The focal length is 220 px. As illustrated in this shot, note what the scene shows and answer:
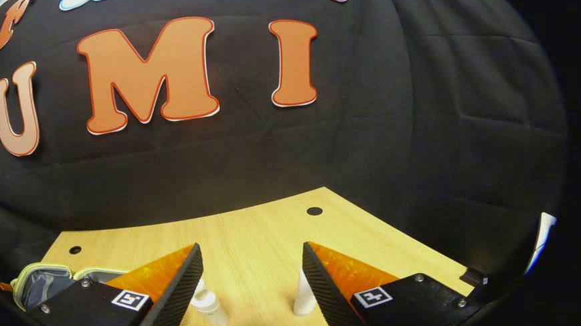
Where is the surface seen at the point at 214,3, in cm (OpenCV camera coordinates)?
(-17.6, -49.3, 40.3)

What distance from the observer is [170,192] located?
583mm

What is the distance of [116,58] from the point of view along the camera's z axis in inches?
12.99

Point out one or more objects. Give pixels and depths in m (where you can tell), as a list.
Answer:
- white tube [304,298]: 0.303 m
- table [252,234]: 0.615 m
- white pump bottle [209,308]: 0.249 m
- open suitcase [42,283]

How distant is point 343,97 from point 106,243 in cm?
105.1

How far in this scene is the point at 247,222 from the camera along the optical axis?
2.249 feet

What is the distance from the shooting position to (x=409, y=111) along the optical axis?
0.798m

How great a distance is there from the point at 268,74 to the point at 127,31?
0.420m

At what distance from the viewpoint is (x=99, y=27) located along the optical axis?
258 millimetres

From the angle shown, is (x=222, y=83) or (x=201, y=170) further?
(x=201, y=170)

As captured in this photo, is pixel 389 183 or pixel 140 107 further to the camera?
pixel 389 183

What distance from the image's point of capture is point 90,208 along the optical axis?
464 mm

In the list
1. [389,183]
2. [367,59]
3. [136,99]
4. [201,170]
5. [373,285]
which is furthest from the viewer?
[389,183]

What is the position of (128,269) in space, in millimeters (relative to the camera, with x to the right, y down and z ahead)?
(-420, 351, 398)

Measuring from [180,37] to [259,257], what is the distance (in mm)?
680

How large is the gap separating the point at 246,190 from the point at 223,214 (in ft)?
0.448

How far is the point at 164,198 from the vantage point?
585 mm

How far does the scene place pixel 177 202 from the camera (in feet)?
2.011
